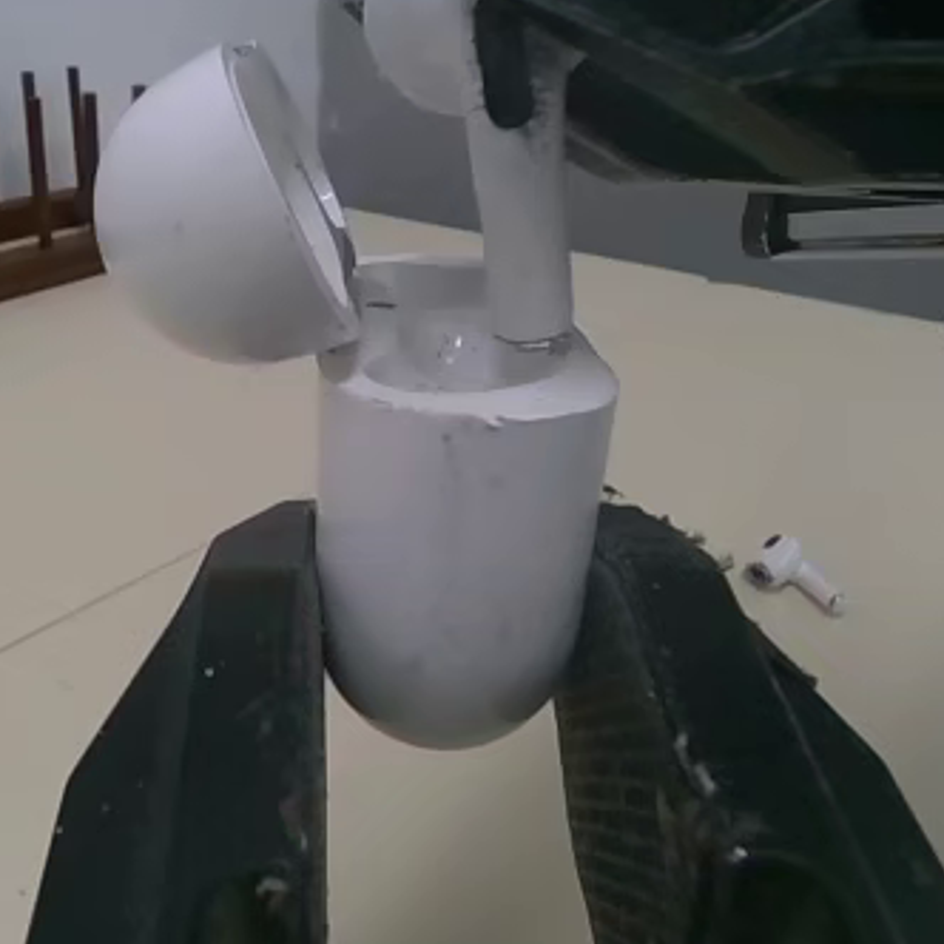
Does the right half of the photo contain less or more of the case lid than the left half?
less

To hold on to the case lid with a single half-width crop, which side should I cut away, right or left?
right

